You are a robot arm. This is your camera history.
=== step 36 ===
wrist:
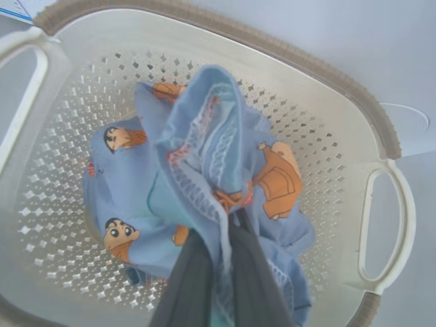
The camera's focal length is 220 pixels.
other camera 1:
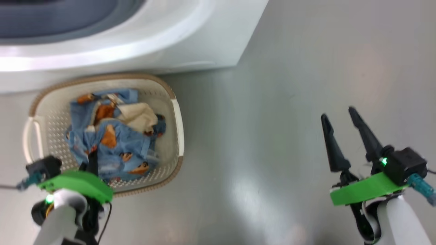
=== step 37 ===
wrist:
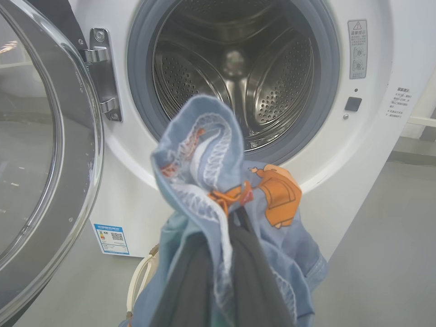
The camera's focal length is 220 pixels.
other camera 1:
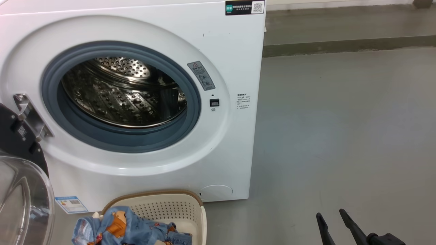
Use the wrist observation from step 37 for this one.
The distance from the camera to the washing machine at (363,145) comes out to 14.1 inches.
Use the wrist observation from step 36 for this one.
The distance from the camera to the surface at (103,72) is 7.2 inches.
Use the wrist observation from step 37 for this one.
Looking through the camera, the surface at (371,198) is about 33.6 inches away.
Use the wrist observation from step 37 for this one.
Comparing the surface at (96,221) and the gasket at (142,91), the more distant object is the surface at (96,221).
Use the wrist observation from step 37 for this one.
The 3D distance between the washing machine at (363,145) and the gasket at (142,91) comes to 14.4 inches.
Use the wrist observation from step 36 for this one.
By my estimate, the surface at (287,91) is 7.9 inches from the camera.
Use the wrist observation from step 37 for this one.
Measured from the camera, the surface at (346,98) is 13.2 inches away.
